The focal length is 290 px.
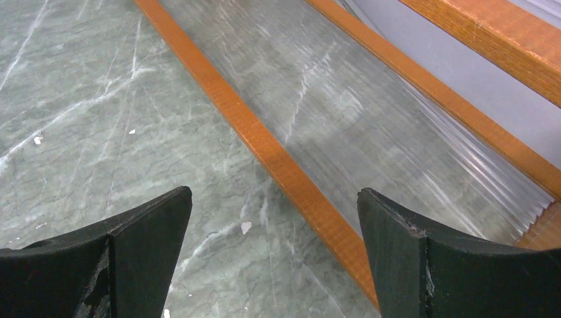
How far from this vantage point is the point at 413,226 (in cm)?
9.1

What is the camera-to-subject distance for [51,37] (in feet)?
1.010

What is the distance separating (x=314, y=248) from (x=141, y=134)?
0.175 metres

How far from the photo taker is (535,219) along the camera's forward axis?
21.7 centimetres

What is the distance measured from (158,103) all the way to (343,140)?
175mm

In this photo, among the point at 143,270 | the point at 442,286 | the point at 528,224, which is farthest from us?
the point at 528,224

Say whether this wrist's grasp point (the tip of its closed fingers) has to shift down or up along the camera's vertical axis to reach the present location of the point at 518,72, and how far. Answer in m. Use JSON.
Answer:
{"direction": "up", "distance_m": 0.045}

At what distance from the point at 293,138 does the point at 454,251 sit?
195 mm

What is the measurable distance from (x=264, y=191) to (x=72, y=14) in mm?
318

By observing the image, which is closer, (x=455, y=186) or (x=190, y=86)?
(x=455, y=186)

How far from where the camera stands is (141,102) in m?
0.268

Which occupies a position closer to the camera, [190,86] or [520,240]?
[520,240]

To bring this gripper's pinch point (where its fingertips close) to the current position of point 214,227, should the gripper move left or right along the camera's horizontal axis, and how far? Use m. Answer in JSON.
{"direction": "left", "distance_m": 0.047}

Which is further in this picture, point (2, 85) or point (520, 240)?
point (2, 85)

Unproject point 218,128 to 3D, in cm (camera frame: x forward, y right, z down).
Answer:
(25.8, -6.0, -2.6)

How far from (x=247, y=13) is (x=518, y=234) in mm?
344

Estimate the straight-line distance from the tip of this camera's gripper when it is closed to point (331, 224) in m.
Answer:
0.064

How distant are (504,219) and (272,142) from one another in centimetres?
19.0

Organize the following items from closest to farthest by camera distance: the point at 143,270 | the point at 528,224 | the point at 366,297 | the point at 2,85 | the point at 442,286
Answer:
the point at 442,286 → the point at 143,270 → the point at 366,297 → the point at 528,224 → the point at 2,85

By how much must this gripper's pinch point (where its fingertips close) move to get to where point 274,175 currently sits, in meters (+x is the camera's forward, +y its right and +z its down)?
(0.063, -0.003, -0.006)

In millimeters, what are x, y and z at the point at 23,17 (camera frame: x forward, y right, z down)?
(322, -297, -158)

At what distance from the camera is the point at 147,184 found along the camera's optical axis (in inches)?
8.90

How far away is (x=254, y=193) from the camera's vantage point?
227mm

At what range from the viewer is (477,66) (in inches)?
9.80

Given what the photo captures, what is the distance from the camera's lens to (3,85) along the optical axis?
270mm

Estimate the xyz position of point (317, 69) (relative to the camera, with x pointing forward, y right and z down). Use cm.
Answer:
(29.9, 3.3, -9.1)

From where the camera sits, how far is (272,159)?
0.218 m
